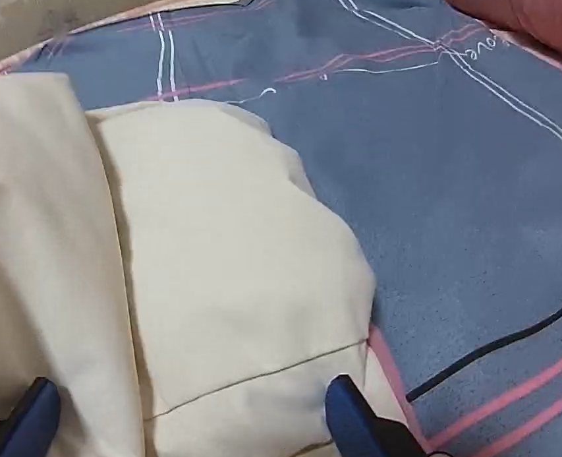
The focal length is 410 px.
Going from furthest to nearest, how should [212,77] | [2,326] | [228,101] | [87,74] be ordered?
[87,74]
[212,77]
[228,101]
[2,326]

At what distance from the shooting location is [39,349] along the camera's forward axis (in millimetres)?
92

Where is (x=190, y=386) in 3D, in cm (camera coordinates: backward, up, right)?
(-10.4, -4.3, -2.4)

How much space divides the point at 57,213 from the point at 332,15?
19.94 inches

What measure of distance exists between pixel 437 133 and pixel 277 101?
13.0 cm

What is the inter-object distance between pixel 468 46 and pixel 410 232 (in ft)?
1.083

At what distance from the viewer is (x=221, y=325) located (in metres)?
0.113

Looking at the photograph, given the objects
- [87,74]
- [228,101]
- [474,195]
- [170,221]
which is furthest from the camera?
[87,74]

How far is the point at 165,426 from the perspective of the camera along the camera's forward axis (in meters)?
0.098

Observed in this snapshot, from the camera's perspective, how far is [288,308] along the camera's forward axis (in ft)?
0.379

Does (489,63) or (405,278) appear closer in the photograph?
(405,278)

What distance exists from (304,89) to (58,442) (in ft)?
1.047

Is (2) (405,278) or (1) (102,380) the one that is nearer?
(1) (102,380)

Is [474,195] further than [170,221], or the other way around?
[474,195]

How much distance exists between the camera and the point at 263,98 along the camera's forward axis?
334mm

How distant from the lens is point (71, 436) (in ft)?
0.283

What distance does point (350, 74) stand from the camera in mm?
358

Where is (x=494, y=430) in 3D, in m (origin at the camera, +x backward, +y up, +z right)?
(-0.117, -0.067, 0.080)

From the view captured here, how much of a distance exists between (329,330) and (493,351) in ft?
0.256

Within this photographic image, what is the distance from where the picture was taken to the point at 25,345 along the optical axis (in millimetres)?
88

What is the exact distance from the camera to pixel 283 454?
104 millimetres

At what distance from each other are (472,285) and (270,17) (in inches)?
18.56

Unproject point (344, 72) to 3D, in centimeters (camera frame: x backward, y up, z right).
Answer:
(-36.2, 14.7, 6.5)
